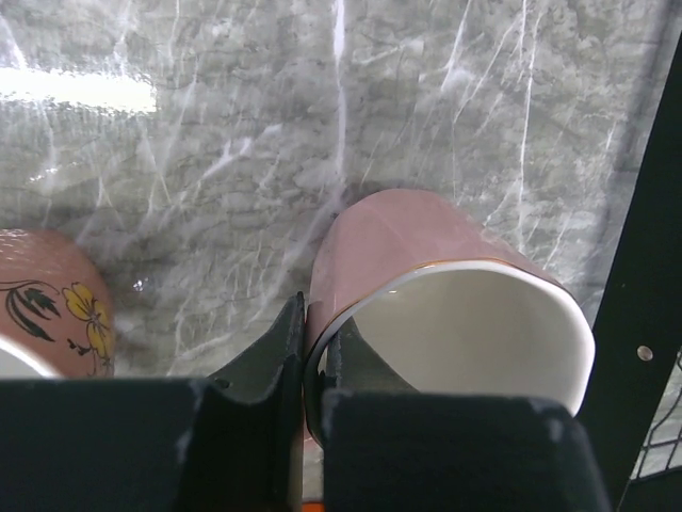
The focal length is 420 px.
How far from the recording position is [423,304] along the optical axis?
201 millimetres

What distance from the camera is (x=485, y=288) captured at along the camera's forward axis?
16.5cm

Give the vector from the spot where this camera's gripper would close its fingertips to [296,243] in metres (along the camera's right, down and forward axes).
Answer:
(-0.016, -0.025, 0.062)

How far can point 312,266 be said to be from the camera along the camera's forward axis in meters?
0.217

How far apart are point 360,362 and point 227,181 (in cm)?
12.9

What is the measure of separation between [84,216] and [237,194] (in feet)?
0.213

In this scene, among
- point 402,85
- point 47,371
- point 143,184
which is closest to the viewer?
point 47,371

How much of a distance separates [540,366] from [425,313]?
0.068m

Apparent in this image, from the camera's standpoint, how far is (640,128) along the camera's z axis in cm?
25.7

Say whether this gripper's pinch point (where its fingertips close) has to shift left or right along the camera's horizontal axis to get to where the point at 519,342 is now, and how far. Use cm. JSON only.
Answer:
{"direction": "right", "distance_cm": 6.9}

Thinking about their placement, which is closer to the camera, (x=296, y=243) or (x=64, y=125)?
(x=64, y=125)

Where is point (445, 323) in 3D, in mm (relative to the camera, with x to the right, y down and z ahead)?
(48, 29, 187)

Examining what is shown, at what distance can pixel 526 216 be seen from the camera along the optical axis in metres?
0.252

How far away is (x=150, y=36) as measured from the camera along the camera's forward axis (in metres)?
0.164

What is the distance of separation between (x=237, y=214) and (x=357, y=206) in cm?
5.7

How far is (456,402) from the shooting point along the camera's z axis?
0.109ft

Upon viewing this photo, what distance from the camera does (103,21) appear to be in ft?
0.517

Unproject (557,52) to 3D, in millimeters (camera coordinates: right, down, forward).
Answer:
(118, -111, 222)

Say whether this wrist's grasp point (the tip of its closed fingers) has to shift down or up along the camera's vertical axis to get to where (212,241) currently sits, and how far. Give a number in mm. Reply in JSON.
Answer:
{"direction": "up", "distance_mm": 26}

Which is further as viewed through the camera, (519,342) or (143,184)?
(143,184)

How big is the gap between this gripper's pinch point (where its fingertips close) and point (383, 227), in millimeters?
36

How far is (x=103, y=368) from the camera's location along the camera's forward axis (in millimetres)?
139

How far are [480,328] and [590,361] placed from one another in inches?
2.04

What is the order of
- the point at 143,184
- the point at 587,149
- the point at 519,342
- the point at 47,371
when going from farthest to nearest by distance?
the point at 587,149, the point at 143,184, the point at 519,342, the point at 47,371

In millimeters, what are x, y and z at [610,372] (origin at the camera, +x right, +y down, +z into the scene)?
(165, 70, 252)

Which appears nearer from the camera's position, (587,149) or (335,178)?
(335,178)

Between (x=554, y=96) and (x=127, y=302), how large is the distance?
24.8 cm
